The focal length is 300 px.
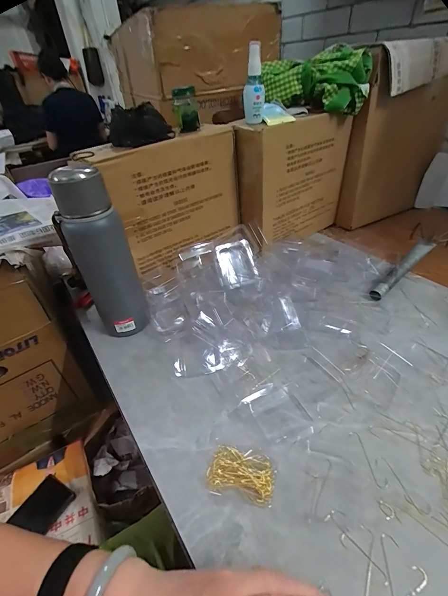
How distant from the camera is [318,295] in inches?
22.28

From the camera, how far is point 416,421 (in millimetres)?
375

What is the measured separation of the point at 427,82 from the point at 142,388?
0.87 metres

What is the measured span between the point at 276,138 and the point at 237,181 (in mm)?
115

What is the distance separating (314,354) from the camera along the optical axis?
18.36 inches

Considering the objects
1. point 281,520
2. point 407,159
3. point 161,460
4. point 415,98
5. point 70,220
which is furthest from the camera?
point 407,159

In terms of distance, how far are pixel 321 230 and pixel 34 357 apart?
29.28 inches

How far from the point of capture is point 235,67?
0.71 meters

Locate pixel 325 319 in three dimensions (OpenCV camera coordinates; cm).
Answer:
(17.7, 3.7, 51.7)

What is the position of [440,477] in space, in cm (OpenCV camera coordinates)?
(23.5, 19.5, 32.4)

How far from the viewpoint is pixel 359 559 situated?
276 millimetres

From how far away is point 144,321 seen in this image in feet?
1.80

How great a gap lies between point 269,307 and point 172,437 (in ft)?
0.84

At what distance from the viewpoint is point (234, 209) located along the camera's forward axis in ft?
2.17

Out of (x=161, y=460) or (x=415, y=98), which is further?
(x=415, y=98)

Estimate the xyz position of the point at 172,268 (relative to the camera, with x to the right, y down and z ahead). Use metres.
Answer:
(-0.108, -0.062, 0.632)

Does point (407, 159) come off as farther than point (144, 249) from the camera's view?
Yes

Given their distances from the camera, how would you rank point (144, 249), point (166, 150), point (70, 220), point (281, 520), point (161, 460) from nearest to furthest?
point (281, 520), point (161, 460), point (70, 220), point (166, 150), point (144, 249)

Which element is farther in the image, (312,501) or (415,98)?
(415,98)

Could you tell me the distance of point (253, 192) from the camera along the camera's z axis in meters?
0.64

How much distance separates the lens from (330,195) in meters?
0.76

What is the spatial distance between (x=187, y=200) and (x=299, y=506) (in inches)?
20.30
